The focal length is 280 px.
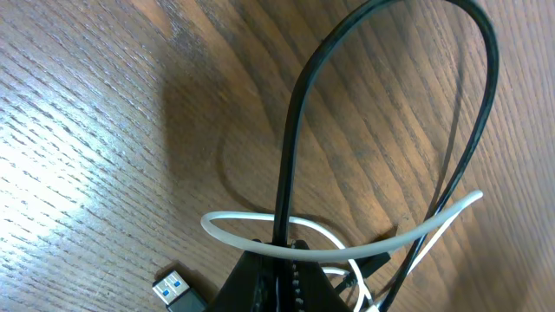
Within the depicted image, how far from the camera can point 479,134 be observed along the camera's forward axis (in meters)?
0.189

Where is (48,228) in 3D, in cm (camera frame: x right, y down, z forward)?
(-9.1, 2.8, 11.0)

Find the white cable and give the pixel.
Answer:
(451, 211)

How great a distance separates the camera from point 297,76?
0.129 meters

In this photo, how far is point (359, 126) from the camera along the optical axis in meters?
0.150

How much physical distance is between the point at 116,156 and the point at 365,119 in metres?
0.118

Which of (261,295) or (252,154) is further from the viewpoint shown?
(252,154)

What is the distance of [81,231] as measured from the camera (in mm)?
115

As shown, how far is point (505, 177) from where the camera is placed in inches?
8.43

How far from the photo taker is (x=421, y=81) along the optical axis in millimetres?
157

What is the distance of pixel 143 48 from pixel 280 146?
0.070m

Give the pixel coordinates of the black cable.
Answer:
(290, 130)

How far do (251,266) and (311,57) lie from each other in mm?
93

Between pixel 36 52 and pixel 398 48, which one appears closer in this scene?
pixel 36 52

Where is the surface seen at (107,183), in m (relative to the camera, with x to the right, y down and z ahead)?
(-0.069, 0.011, 0.113)

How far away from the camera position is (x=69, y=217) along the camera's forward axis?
0.111 metres

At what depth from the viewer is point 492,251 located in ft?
0.787

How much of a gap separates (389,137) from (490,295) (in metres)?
0.224

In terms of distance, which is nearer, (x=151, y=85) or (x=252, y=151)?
(x=151, y=85)
